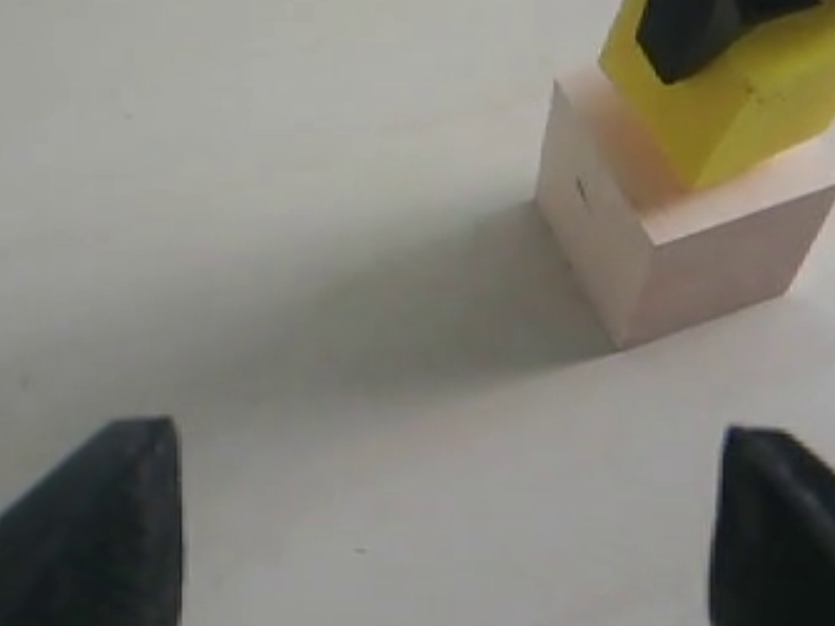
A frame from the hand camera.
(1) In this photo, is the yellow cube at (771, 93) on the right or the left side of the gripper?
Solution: right
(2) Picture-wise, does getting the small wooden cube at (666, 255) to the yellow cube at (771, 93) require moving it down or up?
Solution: up
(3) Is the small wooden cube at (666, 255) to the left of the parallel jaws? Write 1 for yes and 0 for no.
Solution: 0
